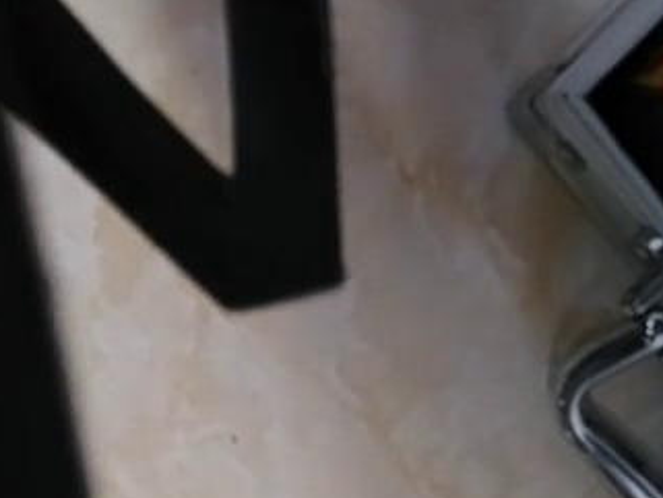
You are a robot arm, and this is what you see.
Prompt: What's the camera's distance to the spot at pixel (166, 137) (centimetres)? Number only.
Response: 13

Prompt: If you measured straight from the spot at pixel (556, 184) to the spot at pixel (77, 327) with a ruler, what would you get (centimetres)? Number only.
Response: 12

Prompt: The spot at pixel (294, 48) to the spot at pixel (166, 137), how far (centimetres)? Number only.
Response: 2

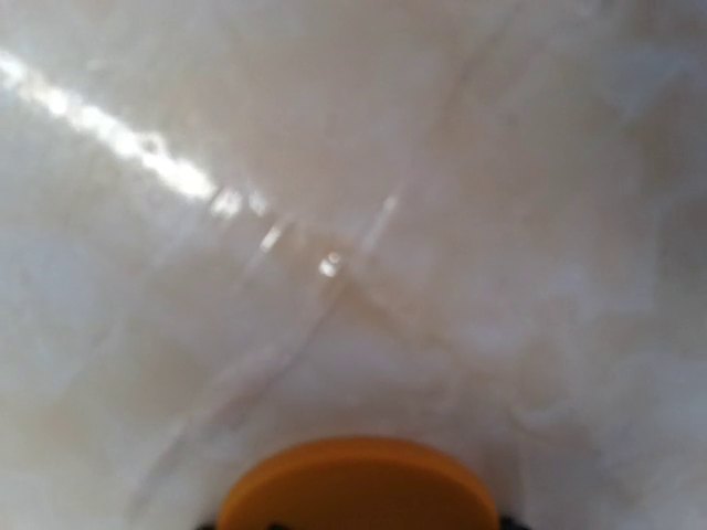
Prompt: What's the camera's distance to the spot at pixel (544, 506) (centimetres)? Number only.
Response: 9

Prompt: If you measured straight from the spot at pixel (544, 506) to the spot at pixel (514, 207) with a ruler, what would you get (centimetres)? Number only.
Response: 5

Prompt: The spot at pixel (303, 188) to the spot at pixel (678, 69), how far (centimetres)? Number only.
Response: 5

